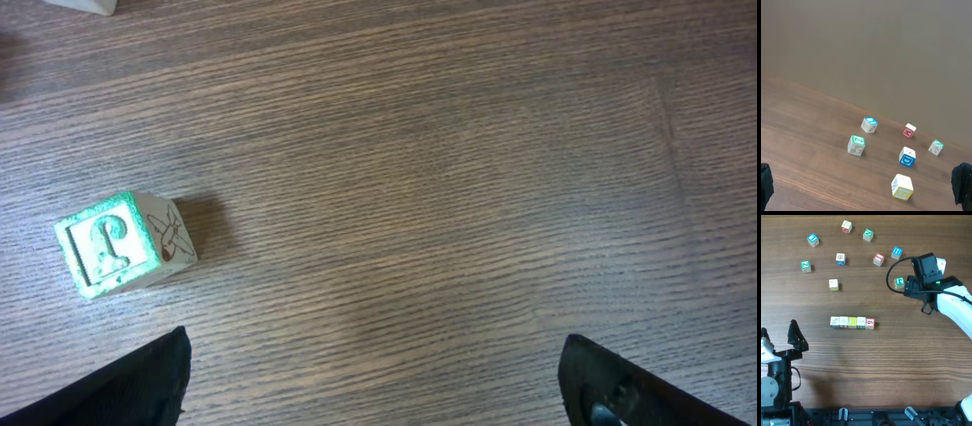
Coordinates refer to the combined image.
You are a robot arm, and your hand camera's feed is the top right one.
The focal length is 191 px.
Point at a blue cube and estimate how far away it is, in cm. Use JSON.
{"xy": [908, 155], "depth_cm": 44.0}
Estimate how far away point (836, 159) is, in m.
0.38
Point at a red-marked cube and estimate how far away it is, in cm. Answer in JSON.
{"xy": [910, 130], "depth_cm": 57.2}
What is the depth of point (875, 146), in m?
0.47
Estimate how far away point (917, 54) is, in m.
0.57
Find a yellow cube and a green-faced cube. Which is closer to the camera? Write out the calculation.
Yellow cube: pixel (901, 186), depth ≈ 34.3 cm
Green-faced cube: pixel (856, 145), depth ≈ 40.8 cm
Comparison: 34.3 < 40.8
Closer to the camera: yellow cube
